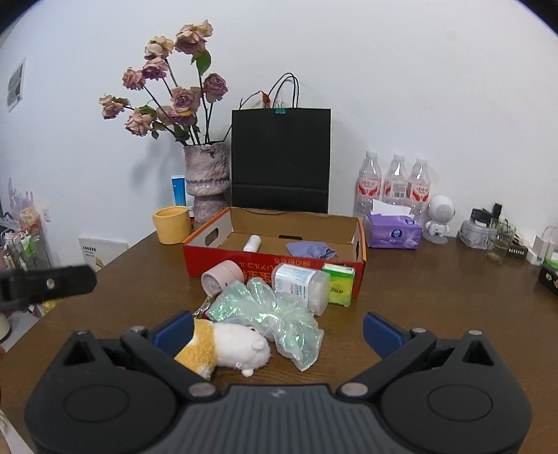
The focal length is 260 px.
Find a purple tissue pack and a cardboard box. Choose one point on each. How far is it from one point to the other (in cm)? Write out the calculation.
Purple tissue pack: pixel (388, 232), depth ≈ 58.8 cm
Cardboard box: pixel (219, 240), depth ≈ 62.0 cm
Difference in the image plane ≈ 40.8 cm
Depth difference = 62.0 − 58.8 = 3.2 cm
Total distance = √(difference in the image plane² + depth difference²) = √(40.8² + 3.2²) = 40.9 cm
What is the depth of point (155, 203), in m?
0.904
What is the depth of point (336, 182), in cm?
73.2
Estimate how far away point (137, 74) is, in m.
0.487
